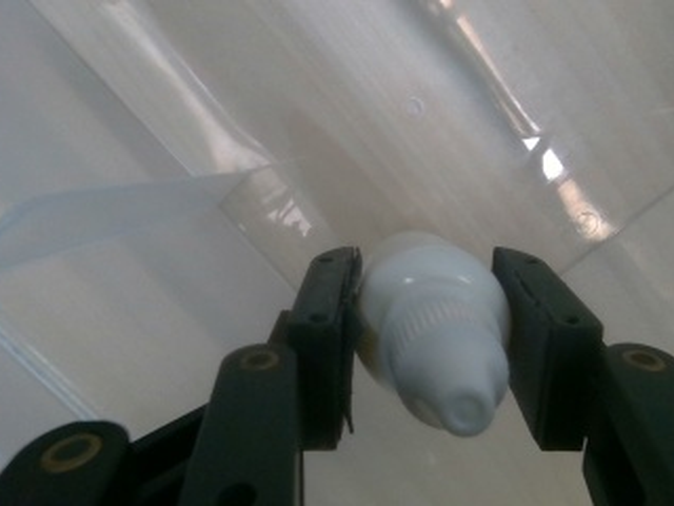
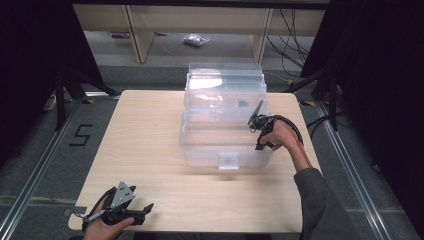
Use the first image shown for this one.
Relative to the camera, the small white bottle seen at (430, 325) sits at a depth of three inches.
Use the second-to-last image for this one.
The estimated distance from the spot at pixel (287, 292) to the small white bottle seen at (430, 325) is four inches.
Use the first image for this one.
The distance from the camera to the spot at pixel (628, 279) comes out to six inches.
